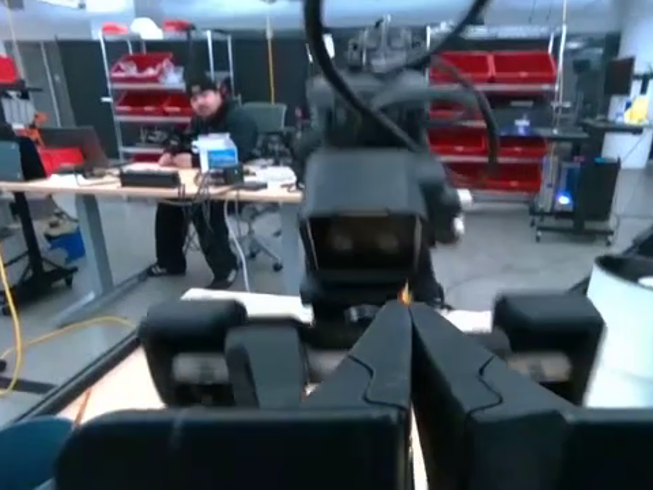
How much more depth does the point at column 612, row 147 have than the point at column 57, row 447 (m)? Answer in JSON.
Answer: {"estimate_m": 3.08}
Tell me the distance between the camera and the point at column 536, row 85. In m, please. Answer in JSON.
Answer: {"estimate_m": 3.49}
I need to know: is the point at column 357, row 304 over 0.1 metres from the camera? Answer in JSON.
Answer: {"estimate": true}
